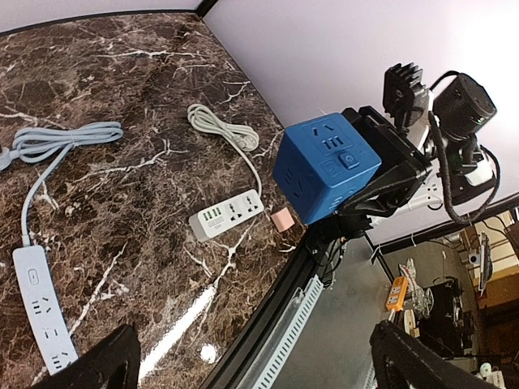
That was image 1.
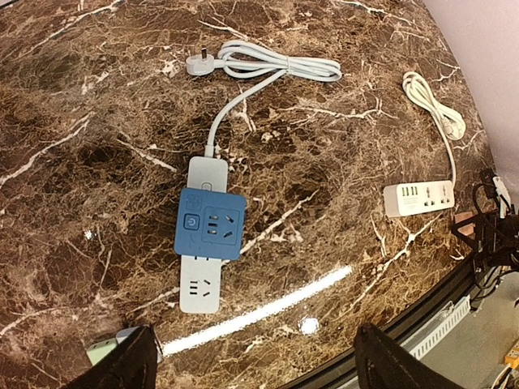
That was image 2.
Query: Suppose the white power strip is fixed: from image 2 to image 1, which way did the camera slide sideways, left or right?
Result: Right
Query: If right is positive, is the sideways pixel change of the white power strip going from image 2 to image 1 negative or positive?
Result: Negative
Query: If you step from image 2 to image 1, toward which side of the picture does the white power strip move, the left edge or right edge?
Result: Left edge
